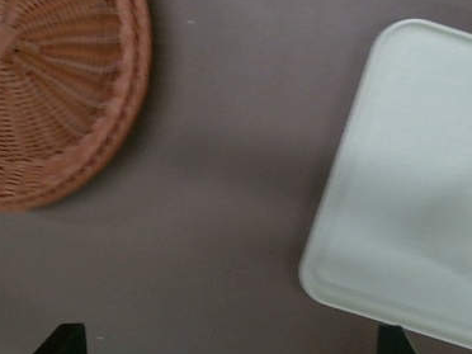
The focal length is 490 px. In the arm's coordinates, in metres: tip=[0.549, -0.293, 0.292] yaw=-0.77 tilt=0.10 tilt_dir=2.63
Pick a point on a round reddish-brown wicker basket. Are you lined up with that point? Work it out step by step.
Round reddish-brown wicker basket: at (8, 26)
Where the gripper would land: (289, 169)
Offset right in the image ~ -0.243 m
Offset up in the image ~ 0.130 m
Image right, in the arm's axes = (cos(yaw), sin(yaw)) = (cos(-0.77), sin(-0.77)) = (0.718, -0.696)
Image up, in the arm's axes = (-sin(yaw), cos(yaw)) = (0.696, 0.718)
Move = offset right * image right + offset up * image up = -0.243 * (0.718, -0.696) + 0.130 * (0.696, 0.718) = (-0.084, 0.262) m
New position = tip + move = (0.549, -0.293) + (-0.084, 0.262) = (0.465, -0.031) m
Distance to move = sqrt((-0.084)**2 + 0.262**2) = 0.275 m
Lined up (within 0.02 m)? 0.275 >= 0.02, so no
